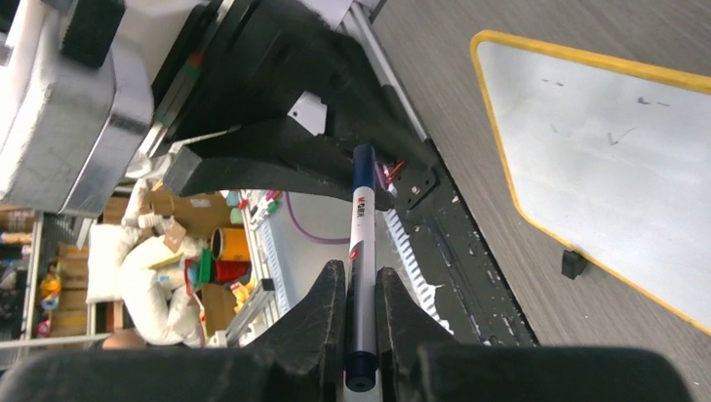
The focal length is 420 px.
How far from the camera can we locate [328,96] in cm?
17.5

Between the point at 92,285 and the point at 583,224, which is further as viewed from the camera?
the point at 92,285

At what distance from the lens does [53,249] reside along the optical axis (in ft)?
11.403

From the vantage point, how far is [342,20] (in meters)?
0.789

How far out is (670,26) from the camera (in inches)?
13.83

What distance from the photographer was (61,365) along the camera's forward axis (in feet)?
0.110

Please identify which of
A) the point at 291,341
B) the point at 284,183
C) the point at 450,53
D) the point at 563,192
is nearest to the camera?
the point at 291,341

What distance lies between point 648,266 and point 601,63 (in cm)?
17.0

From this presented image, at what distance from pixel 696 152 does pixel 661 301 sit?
0.549 ft

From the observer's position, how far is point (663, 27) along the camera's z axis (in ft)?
1.167

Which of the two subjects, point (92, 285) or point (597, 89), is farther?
point (92, 285)

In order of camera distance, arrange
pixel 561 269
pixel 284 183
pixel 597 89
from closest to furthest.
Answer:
1. pixel 284 183
2. pixel 597 89
3. pixel 561 269

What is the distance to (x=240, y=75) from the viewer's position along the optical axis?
0.150 metres

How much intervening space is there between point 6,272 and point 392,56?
3.866m

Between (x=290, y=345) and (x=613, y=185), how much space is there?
270 mm

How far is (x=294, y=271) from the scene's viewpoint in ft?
2.780

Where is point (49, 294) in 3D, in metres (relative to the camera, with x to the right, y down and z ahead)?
(-2.366, 0.723, 3.298)

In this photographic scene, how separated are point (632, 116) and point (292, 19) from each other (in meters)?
0.183

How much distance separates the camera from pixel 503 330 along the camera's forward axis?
1.480 feet

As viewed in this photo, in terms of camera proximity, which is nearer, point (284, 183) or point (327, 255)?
point (284, 183)

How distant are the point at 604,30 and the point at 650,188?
0.226 m

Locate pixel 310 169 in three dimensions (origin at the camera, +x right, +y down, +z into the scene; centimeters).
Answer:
(-2.0, -1.4, 19.7)

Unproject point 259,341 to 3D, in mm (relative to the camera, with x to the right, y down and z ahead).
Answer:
(-18, 26, 79)
